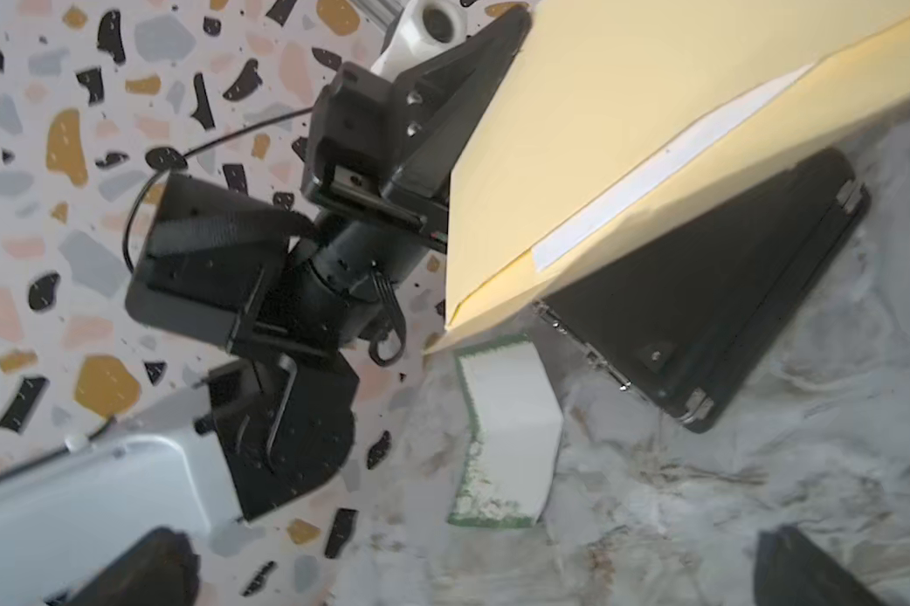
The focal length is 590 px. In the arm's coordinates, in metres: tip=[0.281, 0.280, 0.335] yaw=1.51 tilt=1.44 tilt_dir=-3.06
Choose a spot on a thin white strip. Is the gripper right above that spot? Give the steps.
Thin white strip: at (720, 121)
Spot straight below the gripper: below the image
Gap right in the image: about 0.060 m
Gap up in the image: about 0.088 m
Image right, in the arm's axes = (cos(yaw), sin(yaw)) = (cos(1.51), sin(1.51)) = (0.061, 0.998)
Image up, in the arm's axes = (-sin(yaw), cos(yaw)) = (-0.998, 0.061)
Move = gap right * image right + gap up * image up = 0.060 * (0.061, 0.998) + 0.088 * (-0.998, 0.061) = (-0.084, 0.065) m
Target = tip + move = (0.281, 0.280) + (-0.084, 0.065) = (0.197, 0.345) m
Distance to move = sqrt((-0.084)^2 + 0.065^2) = 0.106 m
Lined up (within 0.02 m)? 0.106 >= 0.02, so no
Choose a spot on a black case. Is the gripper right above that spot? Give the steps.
Black case: at (673, 318)
Spot straight below the gripper: below the image
Gap right in the image: about -0.058 m
Gap up in the image: about 0.250 m
Image right, in the arm's axes = (cos(yaw), sin(yaw)) = (cos(1.51), sin(1.51)) = (0.061, 0.998)
Image up, in the arm's axes = (-sin(yaw), cos(yaw)) = (-0.998, 0.061)
Move = gap right * image right + gap up * image up = -0.058 * (0.061, 0.998) + 0.250 * (-0.998, 0.061) = (-0.253, -0.043) m
Target = tip + move = (0.281, 0.280) + (-0.253, -0.043) = (0.028, 0.237) m
Distance to move = sqrt((-0.253)^2 + (-0.043)^2) = 0.257 m
Lined up (within 0.02 m)? 0.257 >= 0.02, so no
